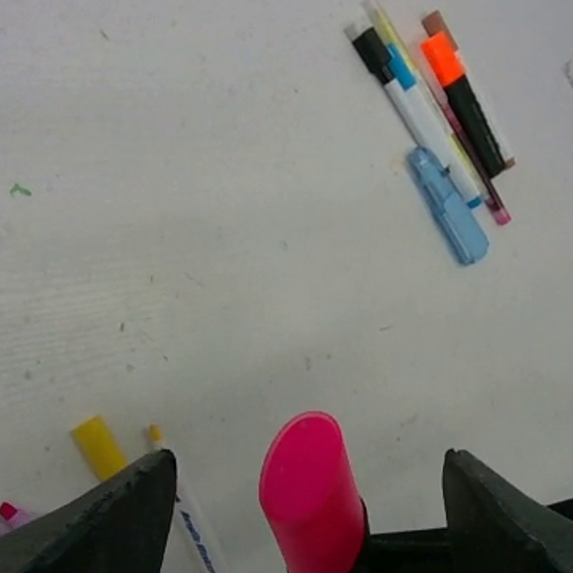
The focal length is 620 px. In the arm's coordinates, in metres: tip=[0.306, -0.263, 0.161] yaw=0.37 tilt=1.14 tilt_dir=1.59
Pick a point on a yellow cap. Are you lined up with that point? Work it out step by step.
Yellow cap: pixel (96, 440)
Spot straight below the gripper: (316, 459)
Offset right in the picture ≈ -0.012 m
Offset up in the picture ≈ 0.009 m
Picture right, in the arm's axes = (cos(yaw), sin(yaw)) = (cos(0.37), sin(0.37)) = (0.932, 0.362)
Picture up, in the arm's axes = (-sin(yaw), cos(yaw)) = (-0.362, 0.932)
Move = offset right × picture right + offset up × picture up = -0.012 × (0.932, 0.362) + 0.009 × (-0.362, 0.932) = (-0.014, 0.004) m
Goal = tip + move = (0.306, -0.263) + (-0.014, 0.004) = (0.292, -0.259) m
Length of the move = √((-0.014)² + 0.004²) = 0.015 m
Lined up (within 0.02 m)? 0.015 < 0.02, so yes
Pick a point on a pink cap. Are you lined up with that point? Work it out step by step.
Pink cap: pixel (311, 502)
Spot straight below the gripper: (316, 459)
Offset right in the picture ≈ -0.011 m
Offset up in the picture ≈ -0.010 m
Picture right, in the arm's axes = (cos(yaw), sin(yaw)) = (cos(0.37), sin(0.37)) = (0.932, 0.362)
Picture up, in the arm's axes = (-sin(yaw), cos(yaw)) = (-0.362, 0.932)
Move = offset right × picture right + offset up × picture up = -0.011 × (0.932, 0.362) + (-0.010) × (-0.362, 0.932) = (-0.007, -0.013) m
Goal = tip + move = (0.306, -0.263) + (-0.007, -0.013) = (0.299, -0.276) m
Length of the move = √((-0.007)² + (-0.013)²) = 0.015 m
Lined up (within 0.02 m)? 0.015 < 0.02, so yes
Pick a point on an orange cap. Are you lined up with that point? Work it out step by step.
Orange cap: pixel (438, 49)
Spot straight below the gripper: (316, 459)
Offset right in the picture ≈ 0.190 m
Offset up in the picture ≈ 0.276 m
Picture right, in the arm's axes = (cos(yaw), sin(yaw)) = (cos(0.37), sin(0.37)) = (0.932, 0.362)
Picture up, in the arm's axes = (-sin(yaw), cos(yaw)) = (-0.362, 0.932)
Move = offset right × picture right + offset up × picture up = 0.190 × (0.932, 0.362) + 0.276 × (-0.362, 0.932) = (0.077, 0.326) m
Goal = tip + move = (0.306, -0.263) + (0.077, 0.326) = (0.383, 0.063) m
Length of the move = √(0.077² + 0.326²) = 0.335 m
Lined up (within 0.02 m)? 0.335 ≥ 0.02, so no
